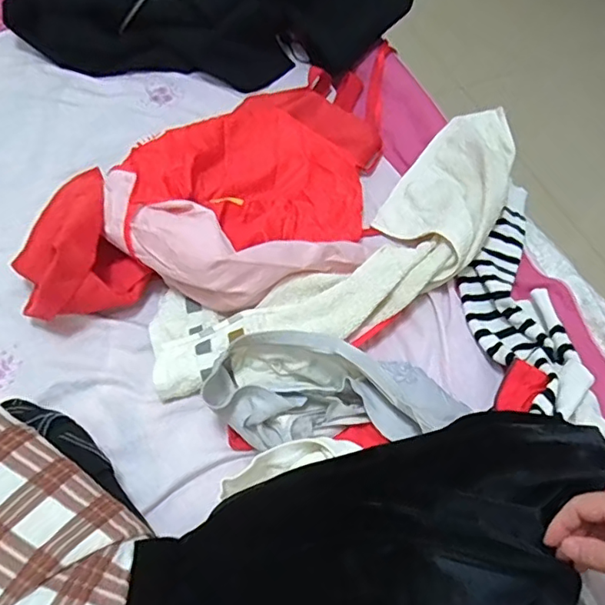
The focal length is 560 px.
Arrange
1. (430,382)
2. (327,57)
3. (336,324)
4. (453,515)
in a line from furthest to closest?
(327,57)
(336,324)
(430,382)
(453,515)

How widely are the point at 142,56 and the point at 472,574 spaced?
91.3 centimetres

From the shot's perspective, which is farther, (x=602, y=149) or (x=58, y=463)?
(x=602, y=149)

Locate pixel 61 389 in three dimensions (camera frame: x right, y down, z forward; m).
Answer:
(-0.268, 0.101, 0.660)

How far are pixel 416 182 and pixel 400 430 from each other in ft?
1.367

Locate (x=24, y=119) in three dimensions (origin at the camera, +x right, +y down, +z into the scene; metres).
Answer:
(-0.410, -0.269, 0.919)

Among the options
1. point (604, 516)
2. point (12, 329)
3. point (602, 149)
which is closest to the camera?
point (604, 516)

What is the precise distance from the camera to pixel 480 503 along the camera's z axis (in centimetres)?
42.6

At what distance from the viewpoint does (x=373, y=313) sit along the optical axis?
2.192 feet

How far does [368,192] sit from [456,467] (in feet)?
1.598

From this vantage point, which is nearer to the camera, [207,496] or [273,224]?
[207,496]

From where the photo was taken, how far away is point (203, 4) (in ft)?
3.086

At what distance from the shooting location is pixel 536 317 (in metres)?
0.656

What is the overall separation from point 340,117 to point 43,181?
442mm

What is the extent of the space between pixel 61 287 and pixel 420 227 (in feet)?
1.459

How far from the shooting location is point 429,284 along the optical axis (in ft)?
2.311

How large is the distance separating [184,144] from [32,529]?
0.514 metres

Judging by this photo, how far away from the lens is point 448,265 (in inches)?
27.07

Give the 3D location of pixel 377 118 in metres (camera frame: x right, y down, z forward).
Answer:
(0.121, -0.283, 0.888)

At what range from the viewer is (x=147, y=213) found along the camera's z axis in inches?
27.19

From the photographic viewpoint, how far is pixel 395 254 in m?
0.679

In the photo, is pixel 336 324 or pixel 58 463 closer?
pixel 58 463

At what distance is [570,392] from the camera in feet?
1.832
